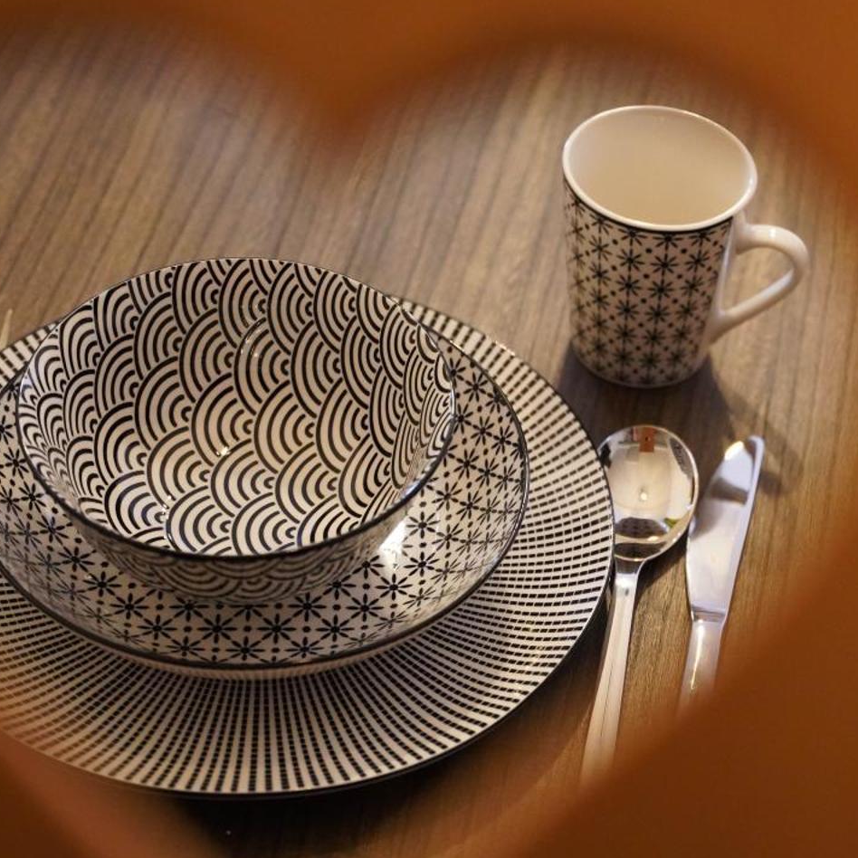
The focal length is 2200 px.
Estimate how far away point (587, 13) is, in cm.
39.4
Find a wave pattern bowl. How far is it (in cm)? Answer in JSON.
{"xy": [236, 422], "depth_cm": 78.7}
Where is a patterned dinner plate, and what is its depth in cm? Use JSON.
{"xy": [249, 715], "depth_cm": 72.1}
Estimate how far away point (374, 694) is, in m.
0.73
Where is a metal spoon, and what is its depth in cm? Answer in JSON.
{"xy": [634, 541], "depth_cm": 79.9}
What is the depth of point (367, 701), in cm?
73.0
